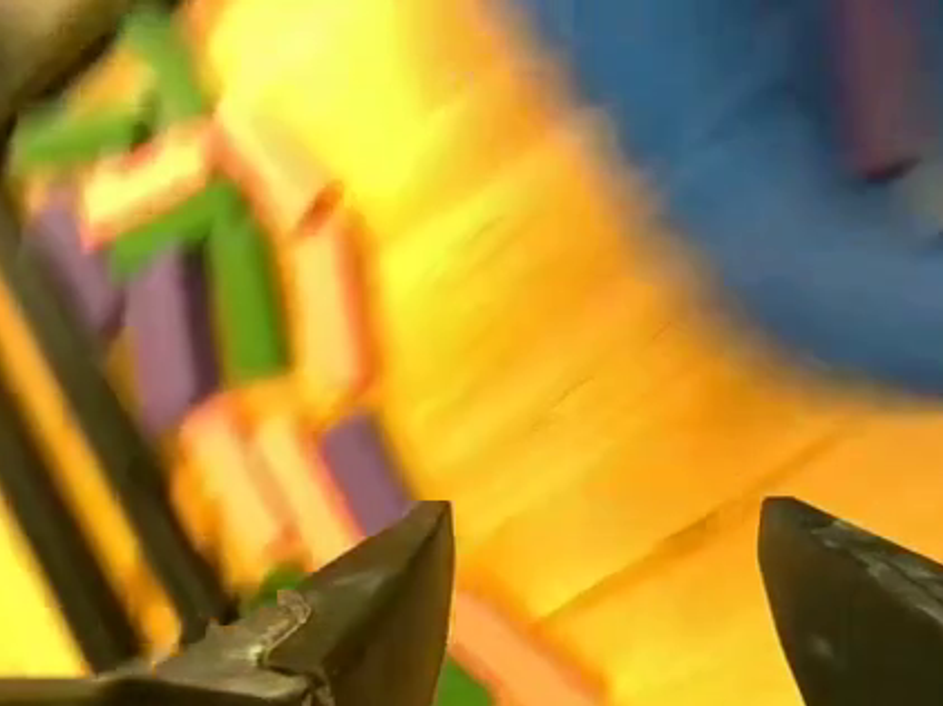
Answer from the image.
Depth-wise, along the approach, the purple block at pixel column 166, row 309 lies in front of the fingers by 24.1 cm.
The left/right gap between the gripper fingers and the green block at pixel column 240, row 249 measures 15.8 cm left.
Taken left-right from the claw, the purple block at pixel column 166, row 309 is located 19.5 cm left.
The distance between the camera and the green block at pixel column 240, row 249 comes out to 33.9 cm.
